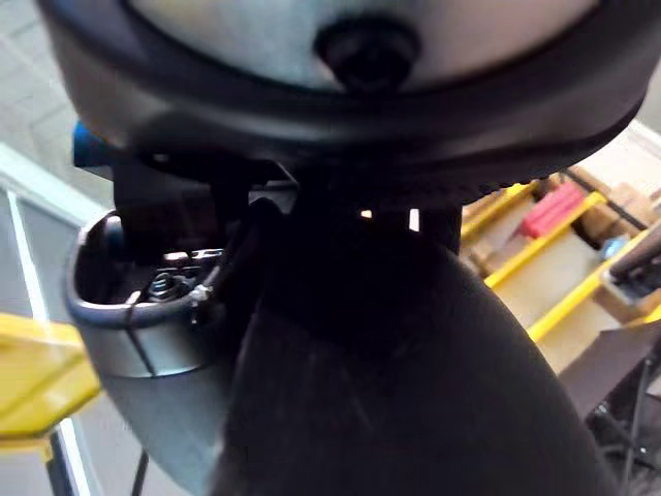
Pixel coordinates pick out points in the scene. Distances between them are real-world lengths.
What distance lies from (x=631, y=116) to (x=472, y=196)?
3.3 centimetres

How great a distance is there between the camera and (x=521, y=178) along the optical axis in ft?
0.220

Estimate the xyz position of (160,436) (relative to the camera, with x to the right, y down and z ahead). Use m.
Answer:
(-0.041, 0.043, 0.073)

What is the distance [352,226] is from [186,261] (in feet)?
0.132

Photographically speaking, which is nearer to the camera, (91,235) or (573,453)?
(573,453)

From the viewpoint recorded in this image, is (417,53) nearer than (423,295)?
Yes

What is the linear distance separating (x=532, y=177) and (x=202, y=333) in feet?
0.249

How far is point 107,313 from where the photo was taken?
0.200 feet

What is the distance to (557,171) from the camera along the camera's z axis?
68 millimetres

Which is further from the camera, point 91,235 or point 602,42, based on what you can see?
point 91,235

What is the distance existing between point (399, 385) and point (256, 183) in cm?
5.5

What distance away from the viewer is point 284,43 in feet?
0.142

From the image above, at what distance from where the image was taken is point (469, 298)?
0.068 metres

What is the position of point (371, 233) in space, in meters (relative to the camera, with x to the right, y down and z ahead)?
(0.009, -0.005, 0.079)

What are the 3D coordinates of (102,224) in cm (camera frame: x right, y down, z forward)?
(-5.8, -0.7, 7.8)

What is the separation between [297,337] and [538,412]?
0.143ft

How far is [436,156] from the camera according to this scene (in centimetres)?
5.7

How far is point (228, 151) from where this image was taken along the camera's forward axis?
0.058 meters

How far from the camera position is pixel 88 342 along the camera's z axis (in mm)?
64

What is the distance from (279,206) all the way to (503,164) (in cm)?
5.4

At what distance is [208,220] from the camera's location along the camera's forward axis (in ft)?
0.233
